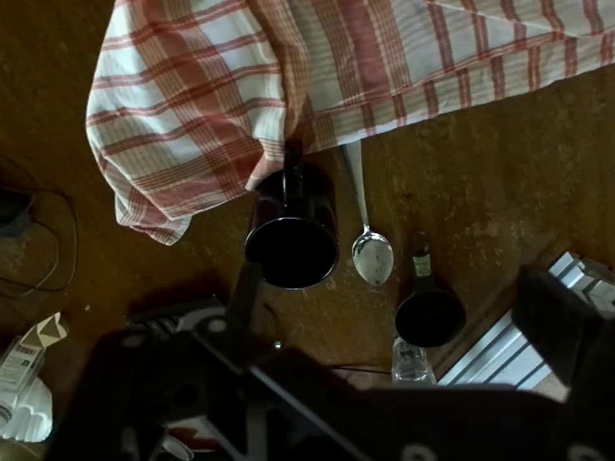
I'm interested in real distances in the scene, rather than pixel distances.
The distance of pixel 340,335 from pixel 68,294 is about 34 cm.
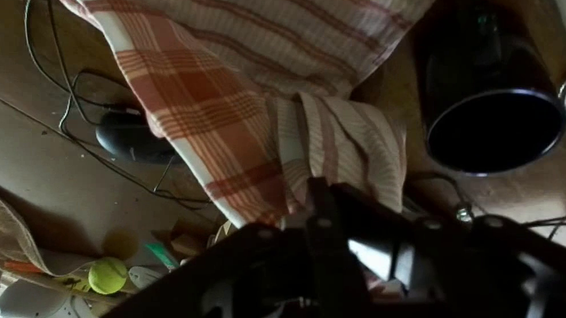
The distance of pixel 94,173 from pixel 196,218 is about 15 cm.
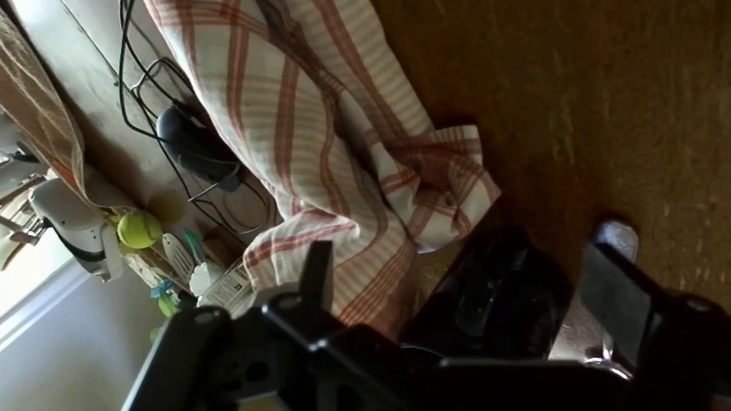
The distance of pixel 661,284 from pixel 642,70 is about 13 cm.
